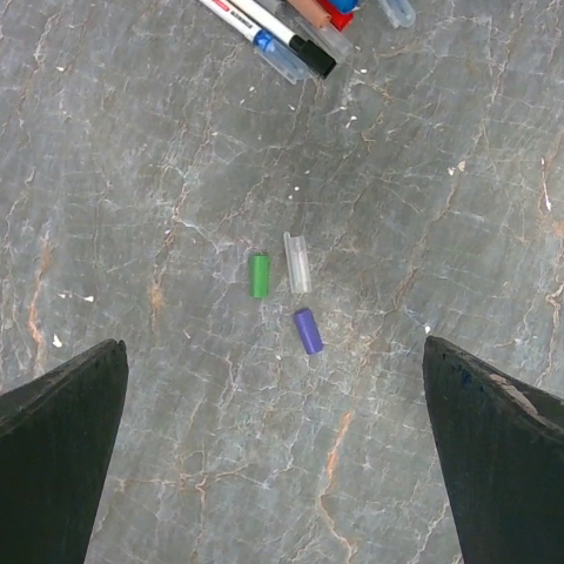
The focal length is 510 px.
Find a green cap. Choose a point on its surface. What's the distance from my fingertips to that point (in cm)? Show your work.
Where the fingertips would meet: at (272, 347), depth: about 14.9 cm
Green cap: at (259, 259), depth: about 35.7 cm
Ahead = object depth - fingertip depth = 35.7 - 14.9 = 20.8 cm
Right of the fingertips: about -1.2 cm
Down from the fingertips: about -3.6 cm
Distance = sqrt(ahead^2 + right^2 + down^2) = sqrt(20.8^2 + (-1.2)^2 + (-3.6)^2) = 21.1 cm
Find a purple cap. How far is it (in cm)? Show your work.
Location: (307, 329)
Edge pixels: (301, 309), (315, 352)
Apparent size = sqrt((315 - 301)^2 + (352 - 309)^2) = 45 px
Physical size: about 3.2 cm
Depth = focal length * physical size / apparent size = 510 * 3.2 / 45 = 36.3 cm
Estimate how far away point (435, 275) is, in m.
0.343
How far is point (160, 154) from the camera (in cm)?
37.7
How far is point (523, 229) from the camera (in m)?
0.328
